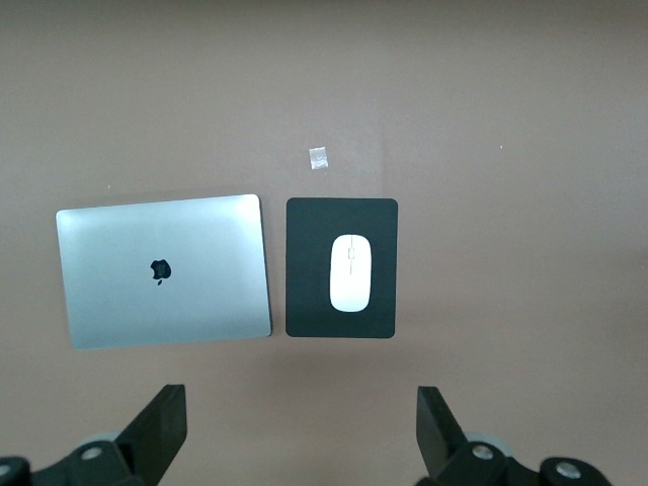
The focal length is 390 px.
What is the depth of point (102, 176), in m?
0.581
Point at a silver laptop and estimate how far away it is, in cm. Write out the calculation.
Pixel: (172, 270)
Edges: (64, 281), (264, 264)
Span in the image = sqrt((264 - 64)^2 + (281 - 264)^2) = 201 px
Actual span: about 30.6 cm
Distance from the camera = focal length * actual span / span in the image = 390 * 30.6 / 201 = 59.4 cm
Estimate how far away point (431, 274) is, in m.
0.581
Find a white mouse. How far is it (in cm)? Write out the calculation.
Pixel: (351, 248)
Edges: (350, 235), (350, 311)
Span in the image = 311 - 235 = 76 px
Actual span: about 11.2 cm
Distance from the camera = focal length * actual span / span in the image = 390 * 11.2 / 76 = 57.5 cm
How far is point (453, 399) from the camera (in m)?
0.593
